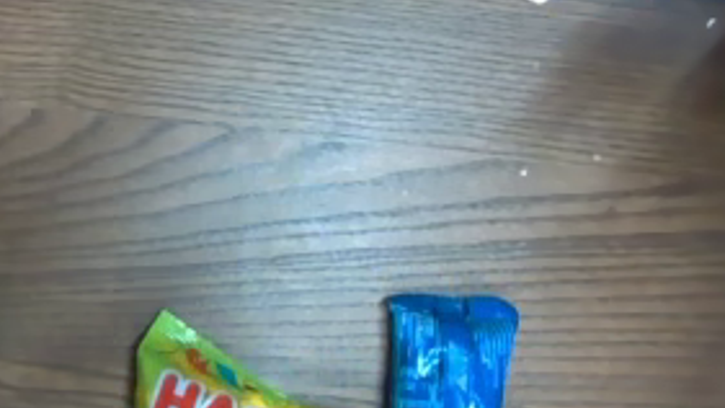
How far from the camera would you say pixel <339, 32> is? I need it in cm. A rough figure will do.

42

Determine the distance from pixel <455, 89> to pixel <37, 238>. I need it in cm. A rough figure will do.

22

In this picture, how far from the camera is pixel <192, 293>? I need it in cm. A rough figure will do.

40

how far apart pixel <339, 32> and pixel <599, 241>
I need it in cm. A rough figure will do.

17

